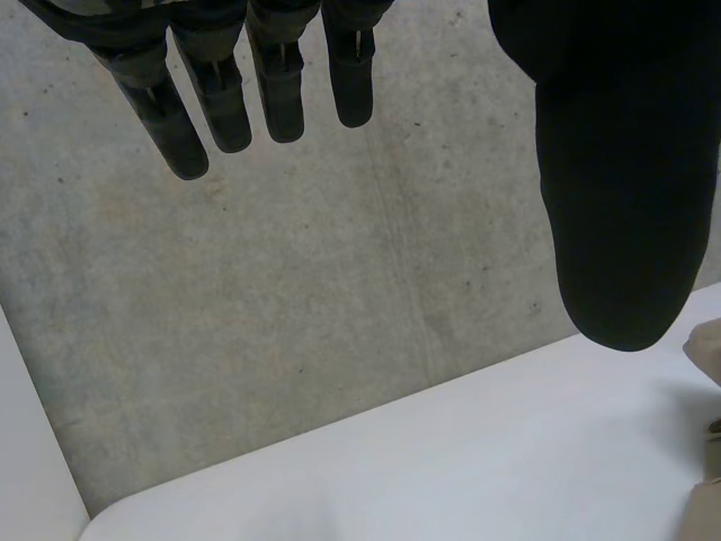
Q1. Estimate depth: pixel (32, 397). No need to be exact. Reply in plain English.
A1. Pixel (32, 397) appears at a camera distance of 61 centimeters.

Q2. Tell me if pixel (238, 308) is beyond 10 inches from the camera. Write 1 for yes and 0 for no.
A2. 1

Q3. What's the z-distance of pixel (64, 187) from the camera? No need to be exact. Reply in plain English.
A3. The distance from the camera to pixel (64, 187) is 61 centimeters.

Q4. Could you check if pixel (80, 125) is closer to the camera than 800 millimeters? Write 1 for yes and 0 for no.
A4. 1

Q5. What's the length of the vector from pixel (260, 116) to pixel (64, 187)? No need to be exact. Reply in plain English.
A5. distance from pixel (260, 116) to pixel (64, 187) is roughly 29 centimeters

